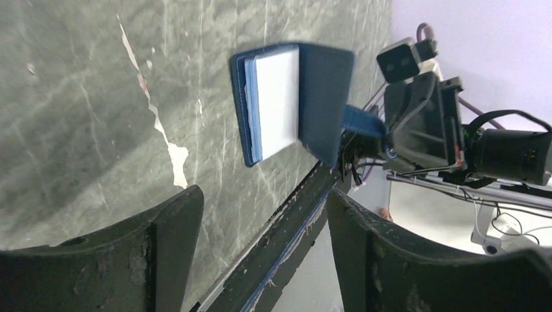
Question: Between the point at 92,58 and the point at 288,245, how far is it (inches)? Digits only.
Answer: 11.7

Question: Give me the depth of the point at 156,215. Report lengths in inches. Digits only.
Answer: 3.9

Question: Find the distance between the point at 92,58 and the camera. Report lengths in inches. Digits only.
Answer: 5.7

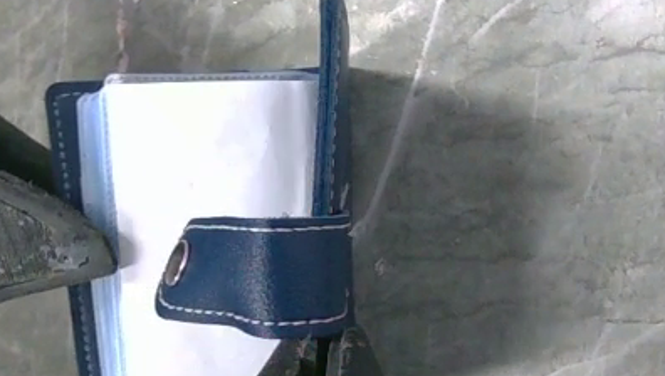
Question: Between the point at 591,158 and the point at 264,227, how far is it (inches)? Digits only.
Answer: 3.4

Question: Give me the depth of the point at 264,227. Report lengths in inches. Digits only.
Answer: 5.0

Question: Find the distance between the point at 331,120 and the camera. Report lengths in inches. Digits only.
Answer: 5.5

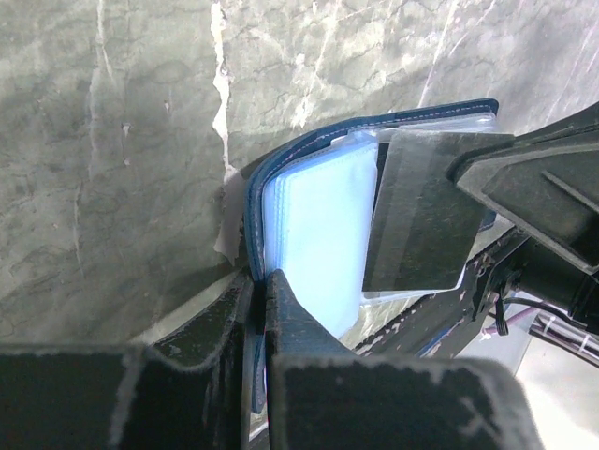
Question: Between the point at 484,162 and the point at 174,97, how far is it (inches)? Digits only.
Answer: 4.9

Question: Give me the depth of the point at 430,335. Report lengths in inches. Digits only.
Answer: 13.9

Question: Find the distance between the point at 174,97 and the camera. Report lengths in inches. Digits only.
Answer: 4.5

